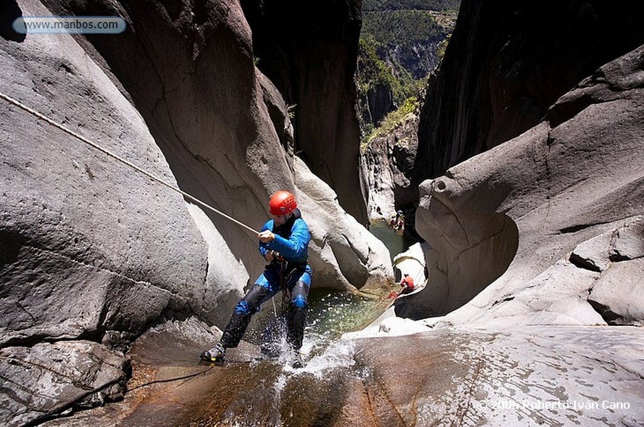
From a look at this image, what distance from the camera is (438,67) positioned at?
25312mm

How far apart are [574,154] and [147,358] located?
6.02 metres

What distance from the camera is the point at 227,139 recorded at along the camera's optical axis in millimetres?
6762

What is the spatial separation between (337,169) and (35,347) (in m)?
14.3

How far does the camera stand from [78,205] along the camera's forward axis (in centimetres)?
311

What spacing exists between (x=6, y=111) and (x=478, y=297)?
5677mm

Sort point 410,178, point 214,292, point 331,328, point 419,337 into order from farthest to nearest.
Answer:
point 410,178
point 331,328
point 214,292
point 419,337

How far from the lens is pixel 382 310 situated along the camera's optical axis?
9461mm

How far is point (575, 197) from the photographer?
5.06 m

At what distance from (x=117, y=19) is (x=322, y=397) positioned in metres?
5.53

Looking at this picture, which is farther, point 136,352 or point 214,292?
point 214,292

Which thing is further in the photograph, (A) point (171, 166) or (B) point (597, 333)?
(A) point (171, 166)

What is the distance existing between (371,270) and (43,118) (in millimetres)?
10621

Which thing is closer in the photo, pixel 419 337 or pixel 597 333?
pixel 597 333

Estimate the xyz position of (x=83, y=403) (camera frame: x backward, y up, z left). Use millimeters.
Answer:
(-2277, -1193, 1496)

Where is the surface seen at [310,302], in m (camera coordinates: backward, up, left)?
(-9.34, -2.29, 0.28)

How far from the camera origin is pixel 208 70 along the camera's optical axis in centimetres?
620

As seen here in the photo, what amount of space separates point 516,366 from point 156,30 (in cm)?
618

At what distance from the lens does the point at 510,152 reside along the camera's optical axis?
612 centimetres

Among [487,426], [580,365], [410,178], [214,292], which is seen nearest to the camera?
[487,426]

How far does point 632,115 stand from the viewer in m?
4.95

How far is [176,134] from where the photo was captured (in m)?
6.28

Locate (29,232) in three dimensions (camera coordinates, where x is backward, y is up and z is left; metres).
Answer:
(-2.57, -0.14, 2.07)
